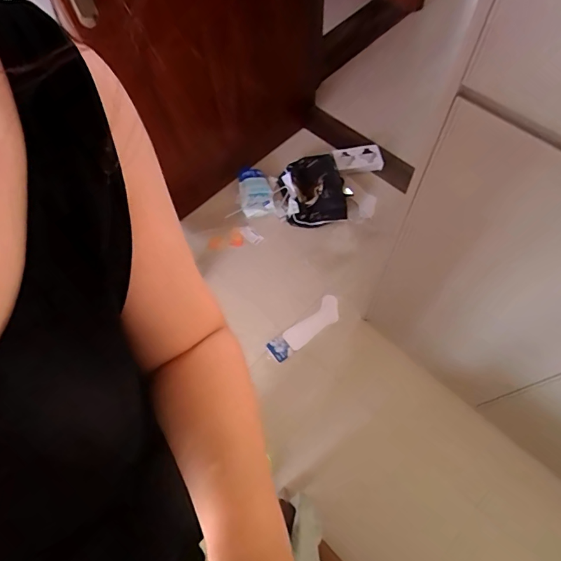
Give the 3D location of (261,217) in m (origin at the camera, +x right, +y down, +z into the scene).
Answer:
(-0.083, -0.270, 1.712)

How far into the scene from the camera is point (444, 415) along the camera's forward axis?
137.0 centimetres

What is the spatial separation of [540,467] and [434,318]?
1.903ft

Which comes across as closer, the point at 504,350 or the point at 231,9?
the point at 504,350

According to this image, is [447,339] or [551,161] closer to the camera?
[551,161]

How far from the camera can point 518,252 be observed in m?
0.862

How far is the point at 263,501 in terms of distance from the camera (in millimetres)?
250

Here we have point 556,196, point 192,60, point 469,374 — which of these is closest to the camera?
point 556,196

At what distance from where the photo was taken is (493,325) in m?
1.081

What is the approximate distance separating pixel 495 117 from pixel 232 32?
103.4cm

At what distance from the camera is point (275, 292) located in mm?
1585

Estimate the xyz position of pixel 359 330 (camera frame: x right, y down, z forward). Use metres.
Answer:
(0.292, 0.186, 1.493)

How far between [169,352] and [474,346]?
1.083 meters

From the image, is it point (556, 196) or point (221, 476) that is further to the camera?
point (556, 196)

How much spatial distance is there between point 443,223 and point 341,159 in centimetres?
97.5

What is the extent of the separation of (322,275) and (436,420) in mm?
661

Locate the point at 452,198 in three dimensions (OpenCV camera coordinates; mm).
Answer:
(380, -182, 887)

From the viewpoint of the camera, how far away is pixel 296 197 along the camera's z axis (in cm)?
175.4

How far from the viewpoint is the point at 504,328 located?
1055 mm

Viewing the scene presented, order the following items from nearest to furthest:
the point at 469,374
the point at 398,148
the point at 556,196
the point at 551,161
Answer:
the point at 551,161
the point at 556,196
the point at 469,374
the point at 398,148

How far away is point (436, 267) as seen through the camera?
3.655 feet

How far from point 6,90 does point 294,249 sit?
4.946 ft

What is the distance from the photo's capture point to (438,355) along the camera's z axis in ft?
4.340
